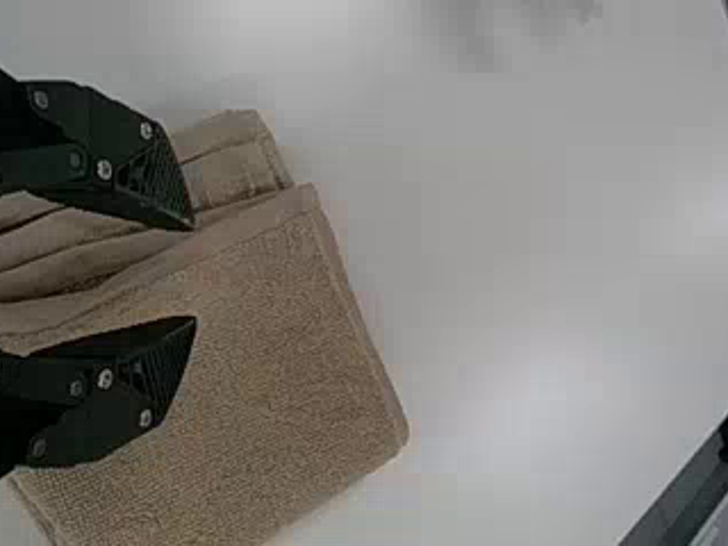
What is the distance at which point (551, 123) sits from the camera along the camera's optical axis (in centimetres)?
38.0

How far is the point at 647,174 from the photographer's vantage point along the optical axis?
42.4 centimetres

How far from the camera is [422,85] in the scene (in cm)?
33.3

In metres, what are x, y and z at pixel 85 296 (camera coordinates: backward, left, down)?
(-0.232, 0.131, 0.011)

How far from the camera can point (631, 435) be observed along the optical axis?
0.402 metres

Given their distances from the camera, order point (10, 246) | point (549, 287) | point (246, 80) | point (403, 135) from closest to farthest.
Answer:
point (10, 246) < point (246, 80) < point (403, 135) < point (549, 287)

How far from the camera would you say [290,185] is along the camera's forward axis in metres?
0.271

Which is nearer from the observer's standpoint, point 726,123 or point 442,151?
point 442,151

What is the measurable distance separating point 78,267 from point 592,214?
36.0cm

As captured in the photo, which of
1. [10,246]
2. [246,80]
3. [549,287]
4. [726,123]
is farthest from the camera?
[726,123]

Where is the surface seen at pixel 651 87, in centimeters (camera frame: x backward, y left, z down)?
(-43.1, -25.4, -16.4)

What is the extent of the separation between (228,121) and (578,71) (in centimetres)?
29.2

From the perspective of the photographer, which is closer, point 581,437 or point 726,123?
point 581,437

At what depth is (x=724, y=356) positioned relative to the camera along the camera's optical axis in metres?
0.457

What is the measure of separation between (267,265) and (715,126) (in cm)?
46.0

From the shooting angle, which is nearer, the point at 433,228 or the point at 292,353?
the point at 292,353

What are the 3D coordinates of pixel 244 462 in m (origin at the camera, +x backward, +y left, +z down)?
(-0.259, 0.063, 0.100)

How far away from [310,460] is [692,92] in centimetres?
46.9

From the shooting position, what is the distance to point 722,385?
0.454 meters

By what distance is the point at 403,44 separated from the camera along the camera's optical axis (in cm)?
32.8

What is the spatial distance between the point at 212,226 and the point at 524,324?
0.758ft

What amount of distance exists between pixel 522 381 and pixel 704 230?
0.252 metres

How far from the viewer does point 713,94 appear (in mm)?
468
